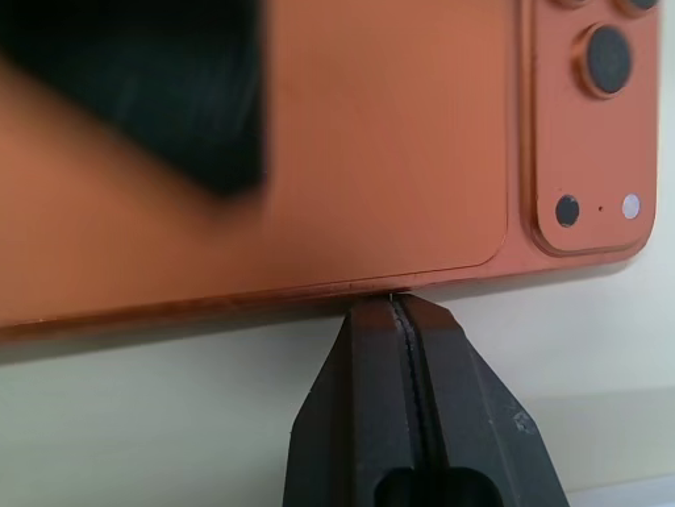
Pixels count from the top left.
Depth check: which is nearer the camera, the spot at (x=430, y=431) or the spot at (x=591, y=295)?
the spot at (x=430, y=431)
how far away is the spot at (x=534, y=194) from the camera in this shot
99 millimeters
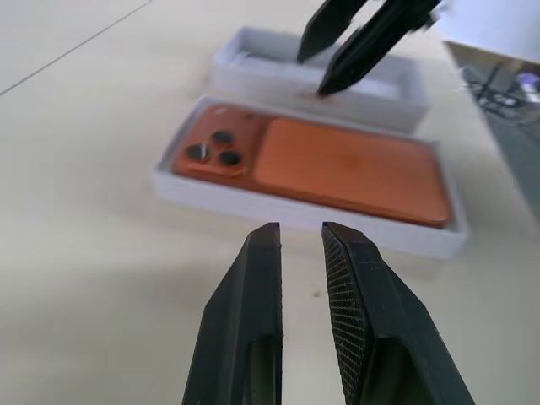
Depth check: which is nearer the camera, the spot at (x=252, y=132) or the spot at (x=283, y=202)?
the spot at (x=283, y=202)
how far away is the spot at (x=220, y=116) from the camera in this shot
222 millimeters
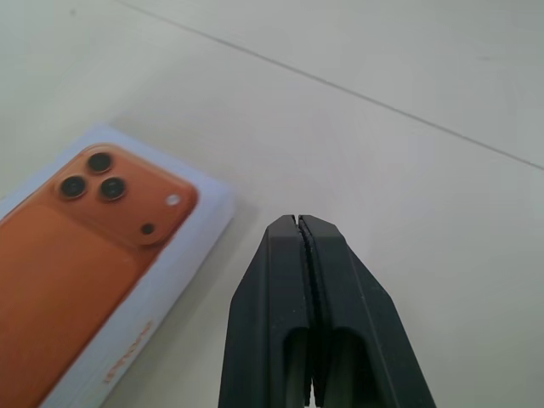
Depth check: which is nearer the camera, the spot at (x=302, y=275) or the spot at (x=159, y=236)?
the spot at (x=302, y=275)
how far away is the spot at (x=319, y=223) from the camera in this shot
84 millimeters
